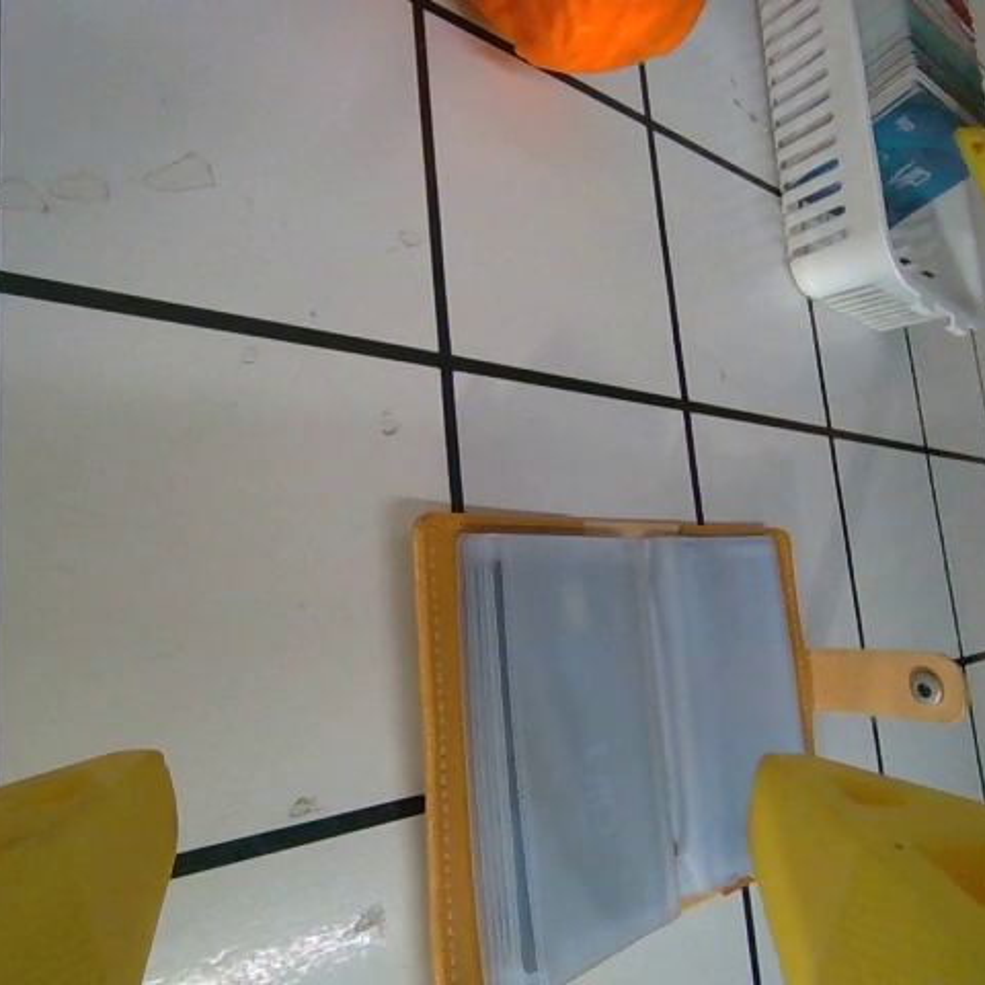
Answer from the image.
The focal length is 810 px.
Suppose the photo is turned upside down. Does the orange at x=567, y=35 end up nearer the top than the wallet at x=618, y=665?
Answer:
No
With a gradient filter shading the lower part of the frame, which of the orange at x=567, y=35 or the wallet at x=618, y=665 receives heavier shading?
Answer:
The wallet
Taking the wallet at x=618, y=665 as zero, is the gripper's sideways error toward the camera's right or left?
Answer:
Left
